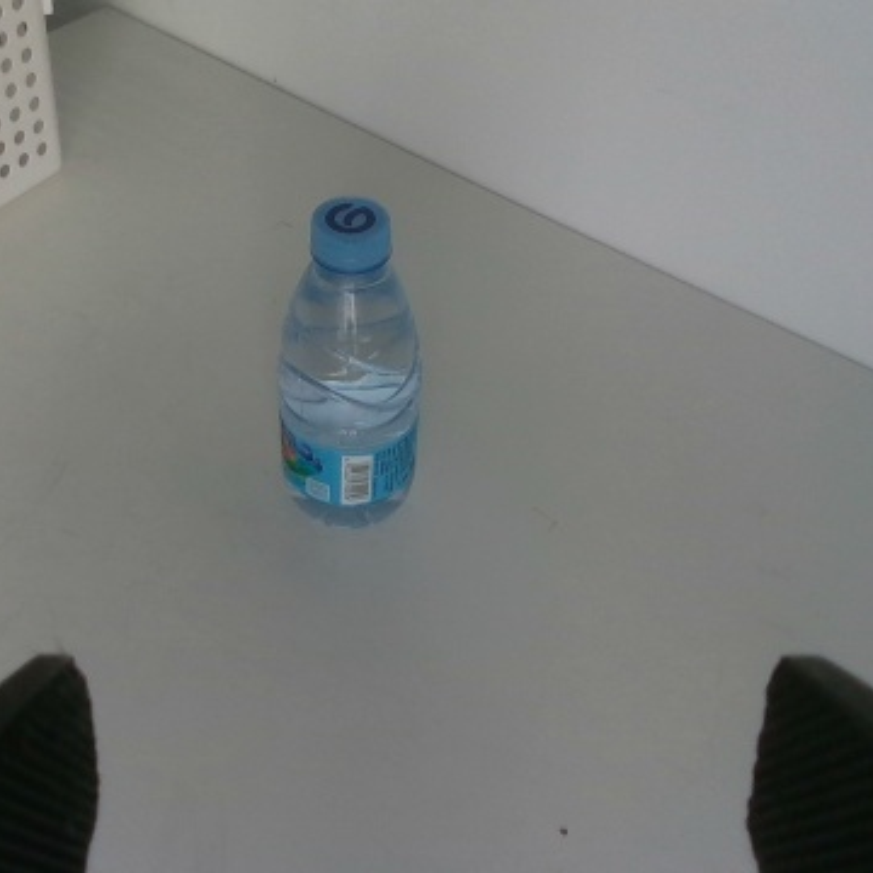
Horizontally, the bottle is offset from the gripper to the left.
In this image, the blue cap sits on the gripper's left.
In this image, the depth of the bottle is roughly 44.7 cm.
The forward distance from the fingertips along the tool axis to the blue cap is 32.4 cm.
